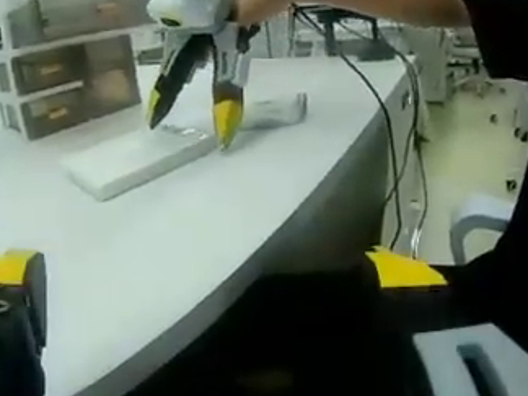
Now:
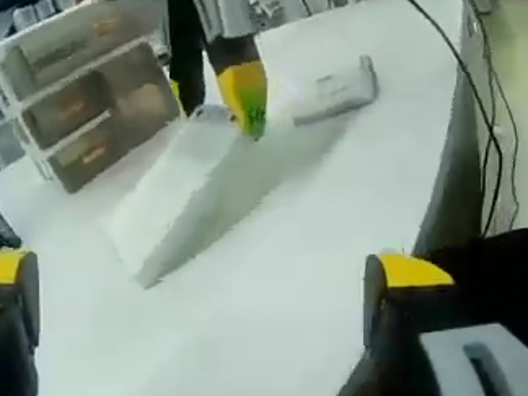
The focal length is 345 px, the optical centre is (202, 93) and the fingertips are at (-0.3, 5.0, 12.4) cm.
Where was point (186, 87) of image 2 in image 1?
[164, 98]
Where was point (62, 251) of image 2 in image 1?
[23, 178]
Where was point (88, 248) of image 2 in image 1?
[48, 178]
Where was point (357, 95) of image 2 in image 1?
[285, 118]
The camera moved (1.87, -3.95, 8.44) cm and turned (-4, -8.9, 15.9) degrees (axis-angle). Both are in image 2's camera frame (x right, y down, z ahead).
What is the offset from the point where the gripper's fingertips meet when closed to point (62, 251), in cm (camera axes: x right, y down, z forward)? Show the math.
In image 1: (23, 178)
Lens distortion: too large to triangulate
Estimated depth: about 29.9 cm
Right of the camera: about -14.0 cm
Down from the camera: about 15.9 cm
Offset = (right, down, depth) - fingertips = (-14.0, 15.9, 29.9) - (-0.3, 5.0, 12.4) = (-13.7, 10.9, 17.5) cm
Would closing now pinch that exact spot? no
